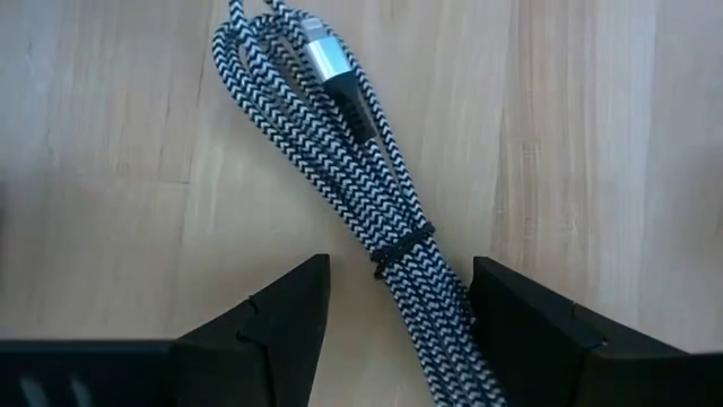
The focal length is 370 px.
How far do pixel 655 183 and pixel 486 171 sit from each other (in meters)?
0.053

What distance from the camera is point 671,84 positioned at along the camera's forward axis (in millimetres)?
114

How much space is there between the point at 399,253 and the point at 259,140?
0.055 meters

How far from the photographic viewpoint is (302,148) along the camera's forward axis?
0.102 metres

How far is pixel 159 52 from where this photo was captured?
0.113 m

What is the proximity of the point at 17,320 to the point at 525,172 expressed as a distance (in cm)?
16.0

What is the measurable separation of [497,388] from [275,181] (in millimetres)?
86

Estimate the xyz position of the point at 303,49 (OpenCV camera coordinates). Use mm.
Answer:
(-18, -45, 104)

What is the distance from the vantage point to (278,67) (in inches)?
4.20

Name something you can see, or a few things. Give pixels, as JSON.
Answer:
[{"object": "braided cable", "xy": [379, 209]}]

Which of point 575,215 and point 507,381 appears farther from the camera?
point 575,215

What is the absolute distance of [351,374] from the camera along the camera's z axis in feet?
0.357

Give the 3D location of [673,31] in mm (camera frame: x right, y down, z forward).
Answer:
(98, -56, 115)

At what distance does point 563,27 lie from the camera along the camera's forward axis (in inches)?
4.50

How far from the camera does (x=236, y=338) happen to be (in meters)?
0.060

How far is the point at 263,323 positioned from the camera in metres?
0.065

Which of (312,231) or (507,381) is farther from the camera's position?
(312,231)

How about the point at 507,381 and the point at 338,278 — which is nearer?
the point at 507,381
